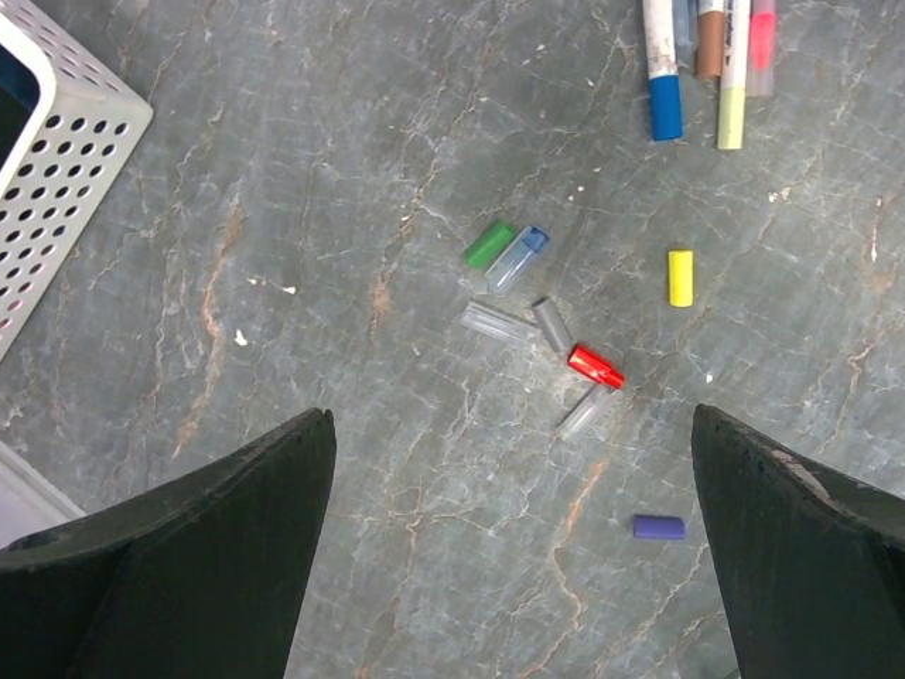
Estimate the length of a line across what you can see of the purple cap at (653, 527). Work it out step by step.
Real size ~ 3.1 cm
Opposite edges: (633, 526), (684, 529)
Apparent size = sqrt((684 - 633)**2 + (529 - 526)**2) = 51 px
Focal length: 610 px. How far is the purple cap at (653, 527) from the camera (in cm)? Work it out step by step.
Distance from the camera = focal length * real size / apparent size = 610 * 3.1 / 51 = 37.1 cm
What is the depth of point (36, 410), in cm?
41.2
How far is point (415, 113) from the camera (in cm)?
34.1
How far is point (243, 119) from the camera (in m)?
0.352
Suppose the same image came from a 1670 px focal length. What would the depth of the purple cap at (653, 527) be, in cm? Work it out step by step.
Distance from the camera = focal length * real size / apparent size = 1670 * 3.1 / 51 = 101.5 cm
